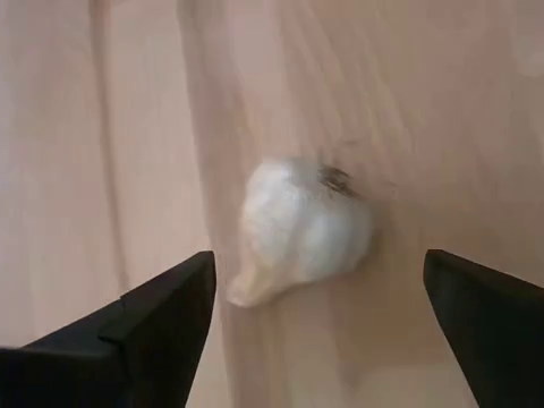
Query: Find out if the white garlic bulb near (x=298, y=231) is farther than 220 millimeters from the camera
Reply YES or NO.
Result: NO
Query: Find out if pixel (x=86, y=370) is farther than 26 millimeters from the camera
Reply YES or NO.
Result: YES
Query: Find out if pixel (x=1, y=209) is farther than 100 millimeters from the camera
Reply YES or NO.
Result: YES
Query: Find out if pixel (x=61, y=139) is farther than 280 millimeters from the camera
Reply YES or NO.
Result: NO
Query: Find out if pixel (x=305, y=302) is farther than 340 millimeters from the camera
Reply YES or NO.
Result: NO
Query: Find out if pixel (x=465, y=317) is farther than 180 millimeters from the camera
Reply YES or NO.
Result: NO
